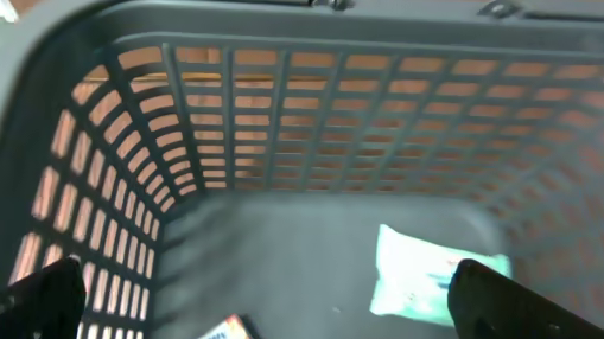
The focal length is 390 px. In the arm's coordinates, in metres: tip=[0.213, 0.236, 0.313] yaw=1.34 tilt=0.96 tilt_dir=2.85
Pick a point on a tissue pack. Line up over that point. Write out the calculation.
Tissue pack: pixel (427, 275)
Spot straight below the gripper: (234, 334)
Error right in the picture ~ 0.183 m
Error up in the picture ~ 0.053 m
Picture right, in the arm's axes = (cos(yaw), sin(yaw)) = (cos(1.34), sin(1.34)) = (0.229, 0.973)
Picture up, in the arm's axes = (-sin(yaw), cos(yaw)) = (-0.973, 0.229)
Move = error right * picture right + error up * picture up = 0.183 * (0.229, 0.973) + 0.053 * (-0.973, 0.229) = (-0.010, 0.190) m
New position = tip + move = (0.213, 0.236) + (-0.010, 0.190) = (0.203, 0.426) m
Distance to move = sqrt((-0.010)**2 + 0.190**2) = 0.190 m
Lined up already (within 0.02 m)? 0.190 >= 0.02, so no
